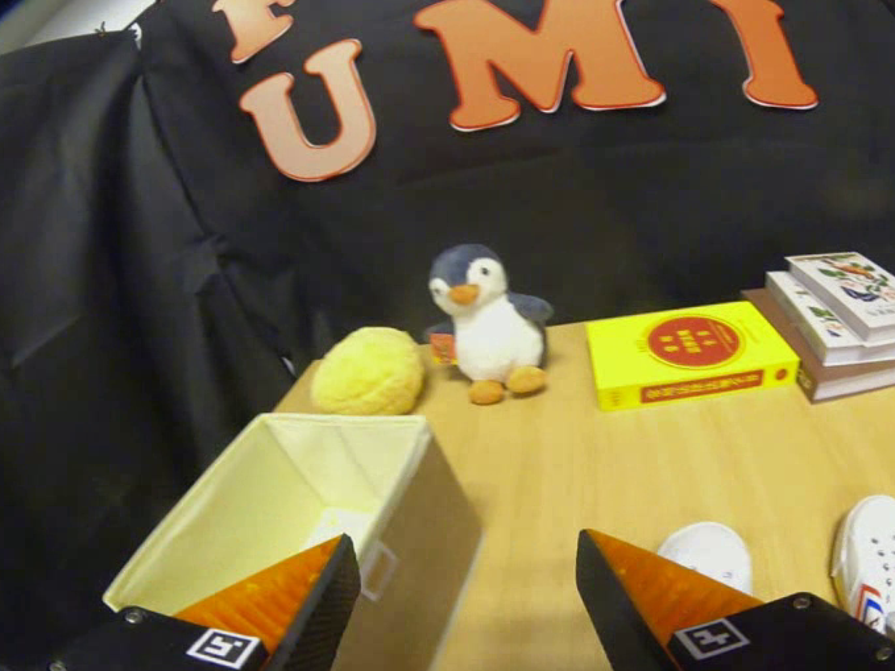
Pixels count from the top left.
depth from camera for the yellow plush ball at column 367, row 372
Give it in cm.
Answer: 55.7 cm
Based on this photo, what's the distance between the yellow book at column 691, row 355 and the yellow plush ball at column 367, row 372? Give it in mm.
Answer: 416 mm
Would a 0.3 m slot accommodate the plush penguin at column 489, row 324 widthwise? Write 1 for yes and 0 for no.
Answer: 1
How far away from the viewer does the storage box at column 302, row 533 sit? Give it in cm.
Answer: 40.6 cm
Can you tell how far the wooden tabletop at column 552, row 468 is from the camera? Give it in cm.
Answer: 43.6 cm
